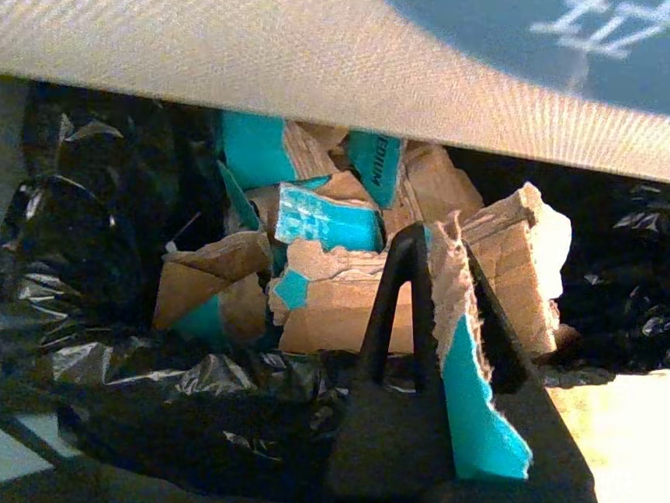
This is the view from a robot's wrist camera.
Would the point at [251, 278] be farther from the viewpoint than the point at [236, 473]?

yes

Depth to the point at [379, 236], please. I need it in centimeters. A rough figure will do. Leave out the unit.

38

Give me the range from the camera to the point at [486, 223]. I need it in centimeters. A rough figure will do. Leave out the unit.

26

I want to know how far the point at [57, 181] is from the camera. I need it in centimeters. A rough figure will do. Leave out the unit.

21

Depth difference? the point at [120, 221] vs. the point at [28, 326]. I need it in centimeters. A rough figure will do. Leave out the unit.

5

I want to know how far the point at [486, 223] is from the point at [251, 278]. I need it in centimeters. A rough figure will do. Leave out the unit.

14

